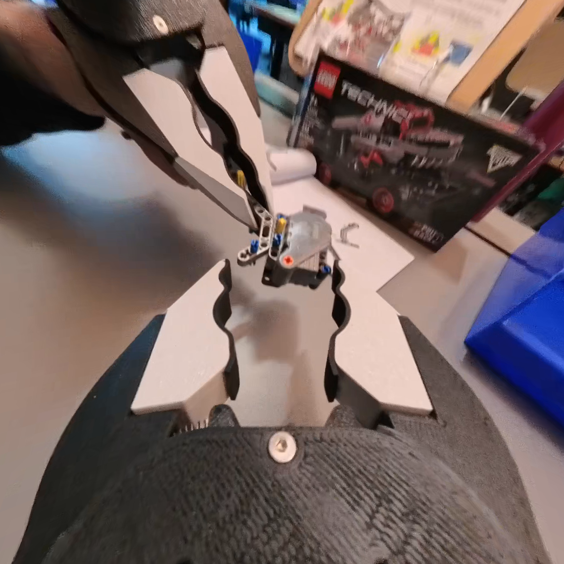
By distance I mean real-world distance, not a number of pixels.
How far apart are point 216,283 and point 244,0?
2609mm

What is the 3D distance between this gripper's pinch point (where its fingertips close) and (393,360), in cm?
9.5

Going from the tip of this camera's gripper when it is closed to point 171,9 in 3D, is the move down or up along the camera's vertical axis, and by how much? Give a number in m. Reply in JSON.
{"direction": "up", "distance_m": 0.127}

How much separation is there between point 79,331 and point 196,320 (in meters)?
0.13

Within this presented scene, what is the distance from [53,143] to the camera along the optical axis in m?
0.27

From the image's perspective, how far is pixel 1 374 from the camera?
135 mm

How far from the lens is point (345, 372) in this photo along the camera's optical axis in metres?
0.07

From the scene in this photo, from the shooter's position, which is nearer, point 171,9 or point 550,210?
point 171,9

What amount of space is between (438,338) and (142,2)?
317 mm

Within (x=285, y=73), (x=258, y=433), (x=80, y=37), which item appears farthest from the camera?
(x=285, y=73)

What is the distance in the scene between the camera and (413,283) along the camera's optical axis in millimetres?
276

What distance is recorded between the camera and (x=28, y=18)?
0.13 metres

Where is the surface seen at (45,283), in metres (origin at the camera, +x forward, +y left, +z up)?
(0.172, 0.172, -0.001)

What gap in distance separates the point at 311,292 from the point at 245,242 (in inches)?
3.42

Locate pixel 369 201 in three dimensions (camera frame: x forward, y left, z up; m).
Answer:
(0.344, -0.128, 0.117)

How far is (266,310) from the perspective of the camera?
0.672 feet

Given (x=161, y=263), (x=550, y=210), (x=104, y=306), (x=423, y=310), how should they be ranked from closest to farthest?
(x=104, y=306)
(x=161, y=263)
(x=423, y=310)
(x=550, y=210)

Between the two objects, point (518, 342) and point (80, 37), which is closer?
point (80, 37)

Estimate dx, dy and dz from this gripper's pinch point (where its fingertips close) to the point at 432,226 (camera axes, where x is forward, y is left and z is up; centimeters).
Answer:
(16.0, -19.9, 5.9)

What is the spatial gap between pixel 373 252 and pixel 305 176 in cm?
15.6

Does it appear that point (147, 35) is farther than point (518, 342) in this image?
No

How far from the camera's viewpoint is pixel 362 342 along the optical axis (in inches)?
3.09

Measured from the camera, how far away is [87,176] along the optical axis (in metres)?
0.25

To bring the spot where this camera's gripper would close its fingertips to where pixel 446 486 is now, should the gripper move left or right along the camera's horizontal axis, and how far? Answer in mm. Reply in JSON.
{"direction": "right", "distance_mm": 31}

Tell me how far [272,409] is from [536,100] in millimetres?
1860

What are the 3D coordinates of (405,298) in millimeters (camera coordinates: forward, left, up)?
(258, -135, -17)

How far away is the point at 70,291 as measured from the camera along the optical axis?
0.17 meters
